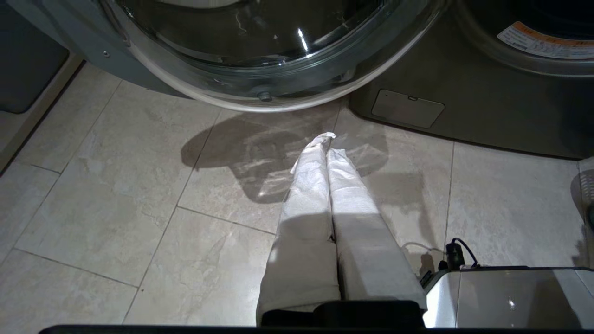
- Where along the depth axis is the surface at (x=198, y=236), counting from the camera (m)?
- 0.758m
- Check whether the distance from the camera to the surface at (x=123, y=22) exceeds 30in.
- no
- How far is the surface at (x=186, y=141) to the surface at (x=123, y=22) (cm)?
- 55.1cm
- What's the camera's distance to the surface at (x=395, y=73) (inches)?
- 27.3in
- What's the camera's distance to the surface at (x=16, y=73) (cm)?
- 79.6cm
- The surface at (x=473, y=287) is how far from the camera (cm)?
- 46.9cm
